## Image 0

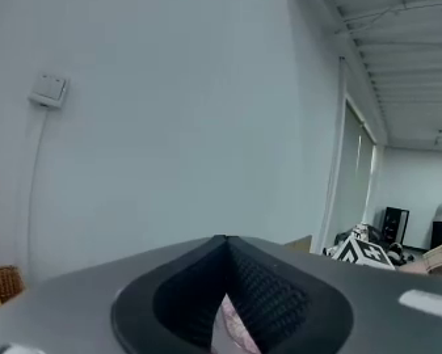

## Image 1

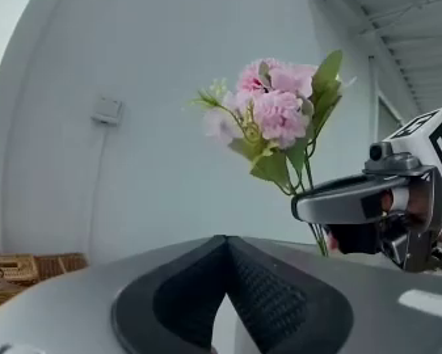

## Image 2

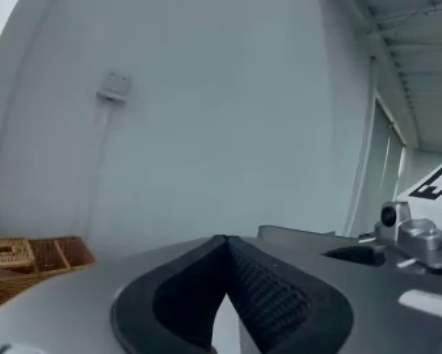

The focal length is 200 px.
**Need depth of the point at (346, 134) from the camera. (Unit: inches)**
51.0 in

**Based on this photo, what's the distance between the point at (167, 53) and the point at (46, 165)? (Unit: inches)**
19.6 in

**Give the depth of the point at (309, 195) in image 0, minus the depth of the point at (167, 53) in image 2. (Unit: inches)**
32.4 in

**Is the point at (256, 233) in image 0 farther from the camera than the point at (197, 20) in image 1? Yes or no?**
yes

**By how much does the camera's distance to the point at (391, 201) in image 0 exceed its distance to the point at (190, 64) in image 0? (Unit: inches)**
130.5 in

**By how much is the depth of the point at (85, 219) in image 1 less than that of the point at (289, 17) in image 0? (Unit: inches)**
13.9 in

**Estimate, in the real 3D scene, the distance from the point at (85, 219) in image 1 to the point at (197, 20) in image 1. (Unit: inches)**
31.9 in

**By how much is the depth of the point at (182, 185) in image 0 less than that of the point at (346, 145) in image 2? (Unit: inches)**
25.5 in

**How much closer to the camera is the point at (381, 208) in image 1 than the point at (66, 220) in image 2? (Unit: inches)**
14.4 in

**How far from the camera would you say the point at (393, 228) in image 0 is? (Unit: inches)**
152.2 in

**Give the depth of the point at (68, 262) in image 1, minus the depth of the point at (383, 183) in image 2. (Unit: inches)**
-91.9 in

